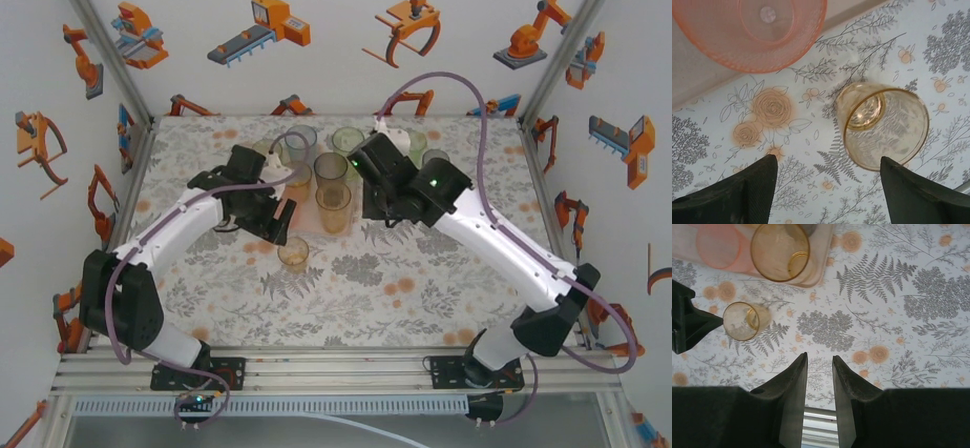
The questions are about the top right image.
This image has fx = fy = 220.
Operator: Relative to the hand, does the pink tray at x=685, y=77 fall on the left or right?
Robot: From what I can see, left.
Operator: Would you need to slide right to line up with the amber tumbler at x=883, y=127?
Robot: yes
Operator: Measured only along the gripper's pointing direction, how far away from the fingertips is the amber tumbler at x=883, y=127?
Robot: 3.7 inches.
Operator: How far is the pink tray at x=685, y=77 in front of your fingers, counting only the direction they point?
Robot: About 3.4 inches.
